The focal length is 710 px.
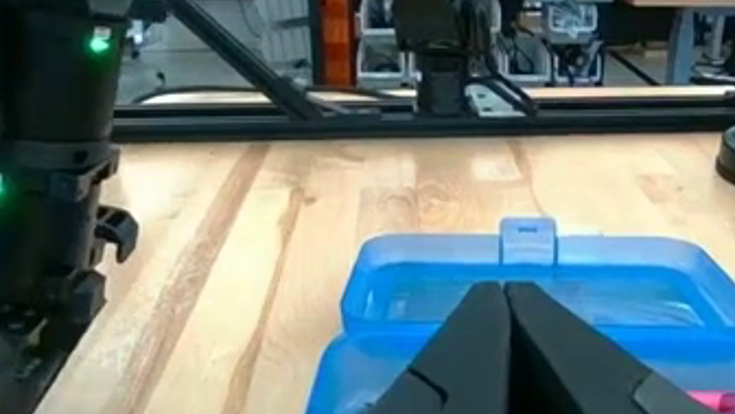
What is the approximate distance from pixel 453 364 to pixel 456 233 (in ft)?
1.437

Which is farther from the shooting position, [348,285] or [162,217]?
[162,217]

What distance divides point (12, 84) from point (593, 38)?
2.081 metres

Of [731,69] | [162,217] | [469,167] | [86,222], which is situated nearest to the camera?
[86,222]

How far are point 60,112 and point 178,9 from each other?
16.82 inches

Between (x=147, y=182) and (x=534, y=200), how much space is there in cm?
32.3

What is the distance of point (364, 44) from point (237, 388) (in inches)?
83.45

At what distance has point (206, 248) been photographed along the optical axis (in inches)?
19.82

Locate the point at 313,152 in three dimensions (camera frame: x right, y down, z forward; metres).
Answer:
(-0.048, -0.052, 0.669)

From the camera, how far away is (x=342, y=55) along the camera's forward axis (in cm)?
247.0

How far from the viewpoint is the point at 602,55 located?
2148mm

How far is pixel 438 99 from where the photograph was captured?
0.706 meters

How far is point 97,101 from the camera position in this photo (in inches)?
10.63

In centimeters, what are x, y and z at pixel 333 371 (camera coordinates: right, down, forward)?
(-1.5, 7.5, 33.2)

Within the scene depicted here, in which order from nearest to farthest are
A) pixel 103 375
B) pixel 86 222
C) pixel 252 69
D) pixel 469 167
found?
pixel 86 222
pixel 103 375
pixel 469 167
pixel 252 69

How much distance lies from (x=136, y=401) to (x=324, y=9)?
7.246 ft

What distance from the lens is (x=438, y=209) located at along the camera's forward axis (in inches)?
21.63

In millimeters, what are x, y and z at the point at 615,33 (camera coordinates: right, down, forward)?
(951, -661, 2612)

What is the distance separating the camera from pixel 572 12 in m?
2.071

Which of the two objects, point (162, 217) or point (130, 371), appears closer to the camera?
point (130, 371)

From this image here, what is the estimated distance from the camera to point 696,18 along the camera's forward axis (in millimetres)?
2320

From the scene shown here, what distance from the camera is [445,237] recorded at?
46.5cm
